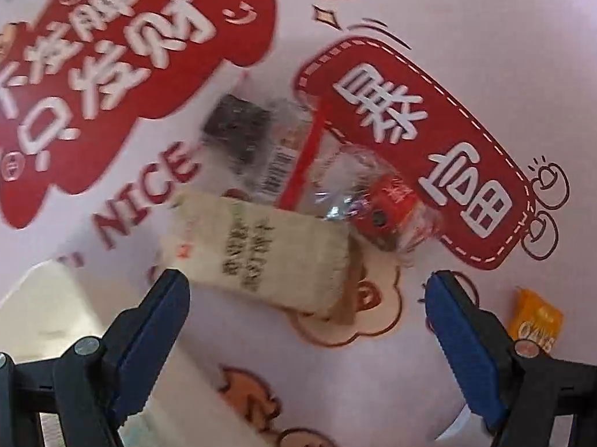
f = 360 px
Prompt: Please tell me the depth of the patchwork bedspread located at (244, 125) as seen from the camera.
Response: I can't see the patchwork bedspread here.

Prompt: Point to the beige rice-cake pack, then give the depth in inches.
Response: (264, 246), 8.4 inches

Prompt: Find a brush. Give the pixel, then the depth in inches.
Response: This photo doesn't show any brush.

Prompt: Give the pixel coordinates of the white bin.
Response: (34, 328)

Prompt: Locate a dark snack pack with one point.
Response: (241, 126)

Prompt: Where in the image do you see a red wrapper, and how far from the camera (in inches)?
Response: (361, 196), 8.1 inches

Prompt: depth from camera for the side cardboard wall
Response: No side cardboard wall in view, so I can't say.

